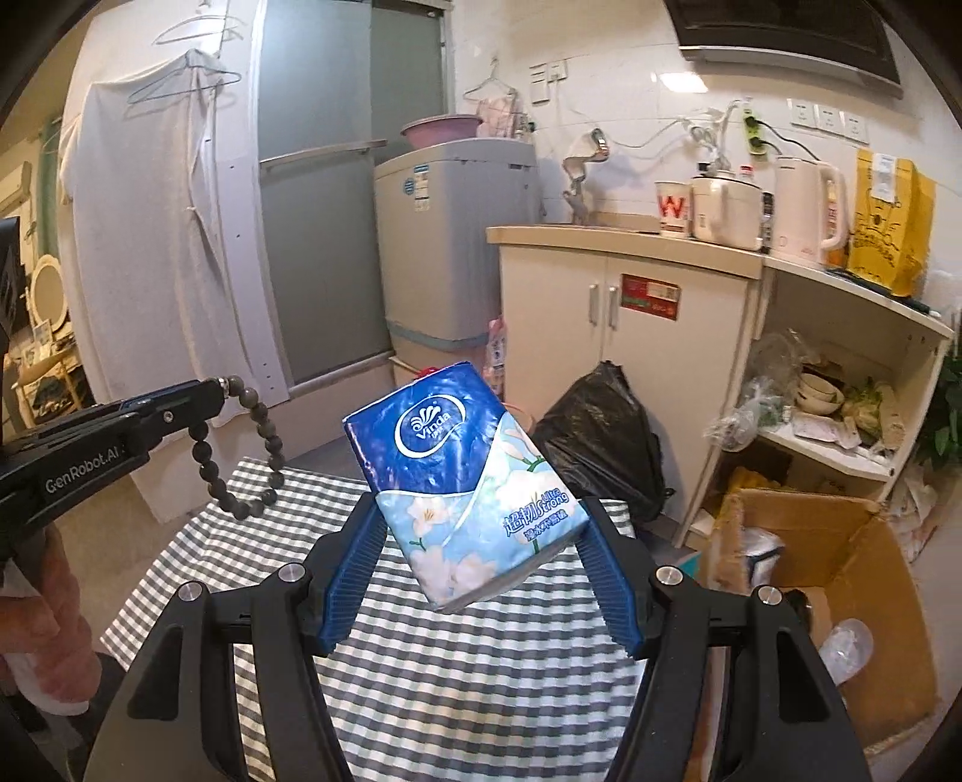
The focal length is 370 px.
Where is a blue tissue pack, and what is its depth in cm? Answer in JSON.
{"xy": [475, 509], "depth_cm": 10.2}
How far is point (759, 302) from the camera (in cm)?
56.9
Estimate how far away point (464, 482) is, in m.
0.11
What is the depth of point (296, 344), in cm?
127.5
